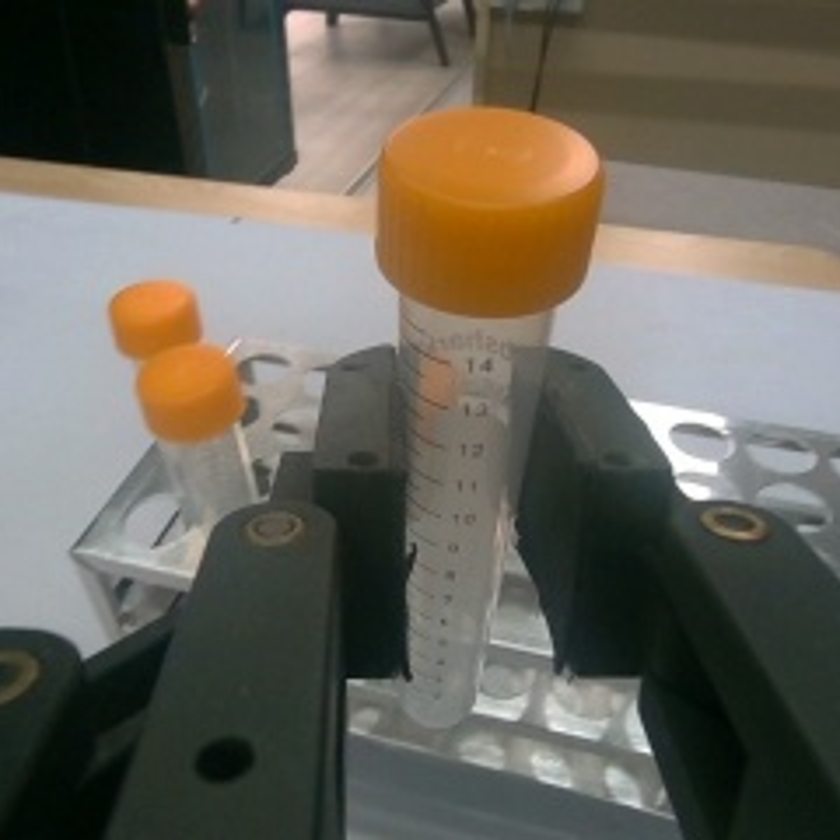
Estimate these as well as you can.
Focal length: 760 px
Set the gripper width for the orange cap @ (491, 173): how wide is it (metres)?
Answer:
Roughly 0.018 m.
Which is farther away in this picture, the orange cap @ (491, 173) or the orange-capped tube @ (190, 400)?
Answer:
The orange-capped tube is further.
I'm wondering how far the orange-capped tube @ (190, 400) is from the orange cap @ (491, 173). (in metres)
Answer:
approx 0.107 m
